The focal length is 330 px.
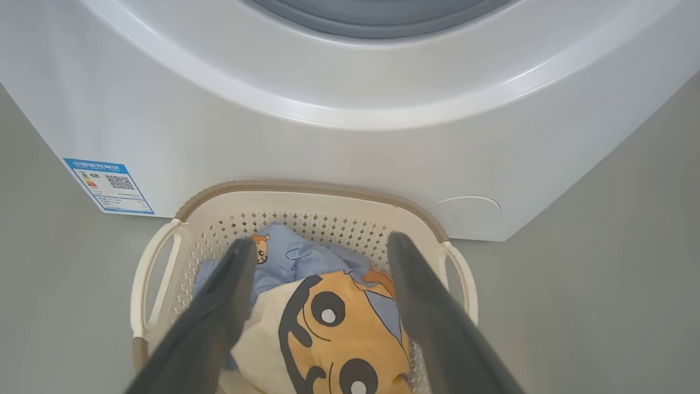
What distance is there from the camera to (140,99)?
27.2 centimetres

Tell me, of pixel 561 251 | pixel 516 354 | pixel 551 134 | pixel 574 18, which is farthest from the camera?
pixel 561 251

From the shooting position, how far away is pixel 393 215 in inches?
15.45

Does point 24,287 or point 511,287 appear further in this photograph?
point 511,287

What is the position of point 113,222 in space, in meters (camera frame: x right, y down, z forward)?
(-0.320, 0.036, 0.434)

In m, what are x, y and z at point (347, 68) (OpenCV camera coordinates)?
(-0.002, -0.108, 0.281)

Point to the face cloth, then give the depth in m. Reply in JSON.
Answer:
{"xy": [337, 348], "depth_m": 0.323}

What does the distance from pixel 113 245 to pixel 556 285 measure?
2.045ft

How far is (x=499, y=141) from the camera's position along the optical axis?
33.6 cm

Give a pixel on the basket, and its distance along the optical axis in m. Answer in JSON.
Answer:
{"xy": [303, 190], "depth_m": 0.370}

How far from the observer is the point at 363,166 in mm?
358

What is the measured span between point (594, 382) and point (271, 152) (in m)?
0.494

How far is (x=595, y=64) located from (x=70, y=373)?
57.2cm

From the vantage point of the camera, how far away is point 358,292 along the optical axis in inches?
14.30

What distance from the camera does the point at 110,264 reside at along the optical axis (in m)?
0.404

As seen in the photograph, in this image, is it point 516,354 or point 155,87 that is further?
point 516,354

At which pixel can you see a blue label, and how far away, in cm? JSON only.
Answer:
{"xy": [108, 186], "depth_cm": 36.7}

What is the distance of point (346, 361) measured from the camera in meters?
0.319

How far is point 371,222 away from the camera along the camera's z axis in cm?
40.5

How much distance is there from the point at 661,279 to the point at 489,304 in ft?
1.067
